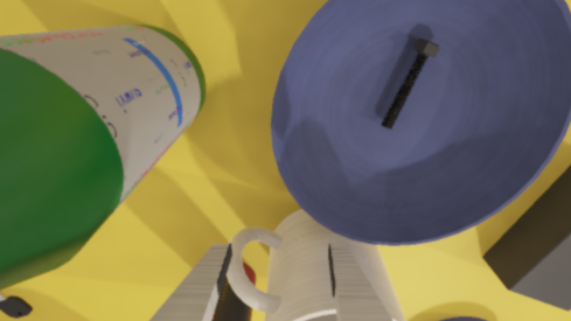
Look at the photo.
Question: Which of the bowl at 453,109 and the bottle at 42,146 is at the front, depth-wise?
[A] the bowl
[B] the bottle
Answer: B

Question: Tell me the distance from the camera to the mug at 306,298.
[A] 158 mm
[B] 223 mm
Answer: A

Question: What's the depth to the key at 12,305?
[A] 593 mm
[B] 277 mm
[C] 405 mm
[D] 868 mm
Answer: B

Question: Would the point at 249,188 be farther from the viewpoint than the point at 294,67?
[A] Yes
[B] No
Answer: A

